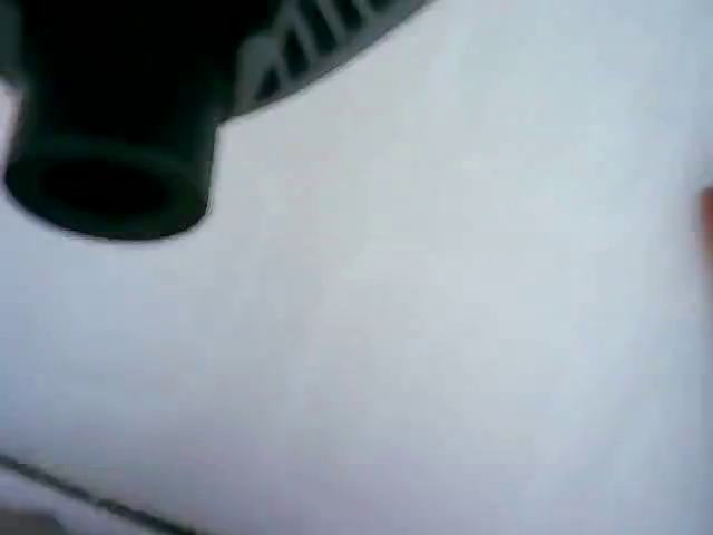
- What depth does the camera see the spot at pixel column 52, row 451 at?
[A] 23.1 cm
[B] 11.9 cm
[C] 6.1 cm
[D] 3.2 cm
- A
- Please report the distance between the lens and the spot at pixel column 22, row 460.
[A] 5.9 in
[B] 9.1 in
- B
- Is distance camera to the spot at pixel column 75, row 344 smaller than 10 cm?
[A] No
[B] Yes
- A
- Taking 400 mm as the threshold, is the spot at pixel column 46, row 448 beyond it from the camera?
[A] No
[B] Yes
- A
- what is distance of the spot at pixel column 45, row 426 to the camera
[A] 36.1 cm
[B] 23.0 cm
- B
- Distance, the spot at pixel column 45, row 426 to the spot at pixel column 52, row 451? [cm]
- 1.3 cm
